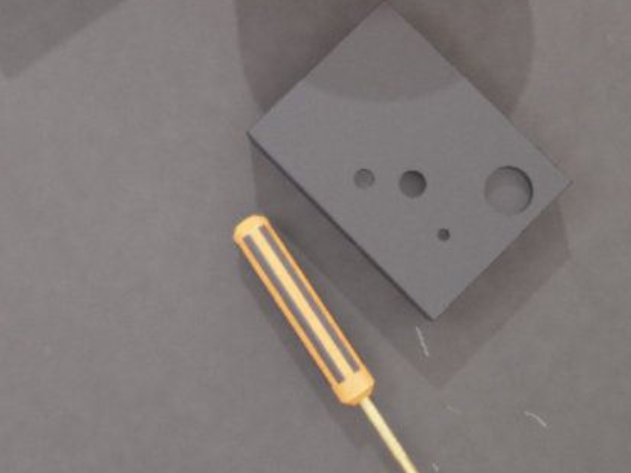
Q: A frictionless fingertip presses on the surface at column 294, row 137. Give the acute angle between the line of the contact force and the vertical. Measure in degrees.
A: 0°
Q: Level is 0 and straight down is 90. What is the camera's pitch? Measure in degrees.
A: 87°
